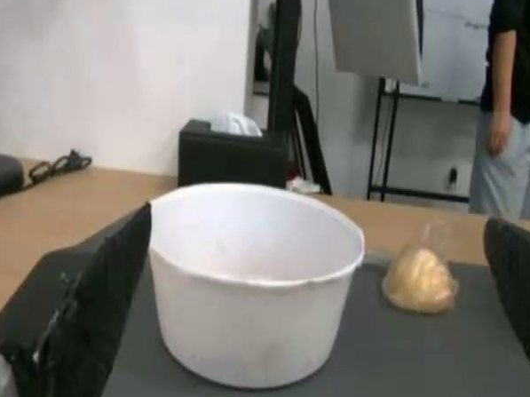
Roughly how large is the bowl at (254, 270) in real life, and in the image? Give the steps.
Actual size ≈ 21.9 cm
Edge pixels: (248, 388), (260, 185)
Size in the image = sqrt((260 - 248)^2 + (388 - 185)^2) = 203 px
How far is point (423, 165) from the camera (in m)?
3.169
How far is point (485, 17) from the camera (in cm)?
281.3
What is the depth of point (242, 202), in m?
0.545
